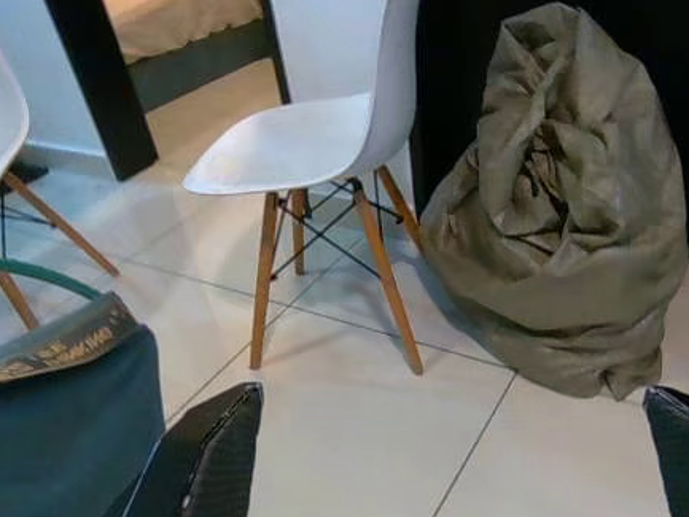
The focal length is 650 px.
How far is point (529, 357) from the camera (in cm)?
117.3
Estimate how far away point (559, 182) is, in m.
1.016
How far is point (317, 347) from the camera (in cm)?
134.6
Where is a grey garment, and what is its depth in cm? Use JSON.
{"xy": [556, 223], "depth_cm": 104.2}
